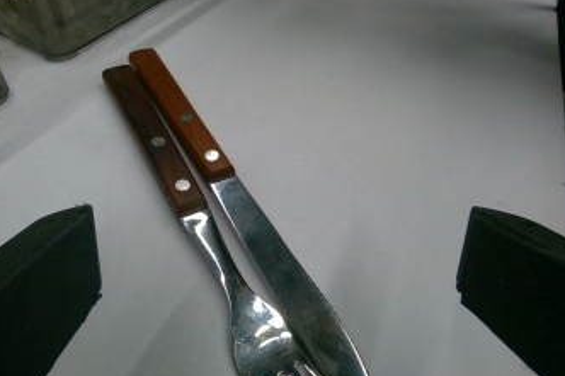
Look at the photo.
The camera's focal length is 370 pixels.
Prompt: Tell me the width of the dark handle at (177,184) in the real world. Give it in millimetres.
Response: 13 mm

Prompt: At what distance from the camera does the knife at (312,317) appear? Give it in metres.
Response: 0.122 m

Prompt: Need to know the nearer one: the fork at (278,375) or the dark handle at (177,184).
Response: The fork

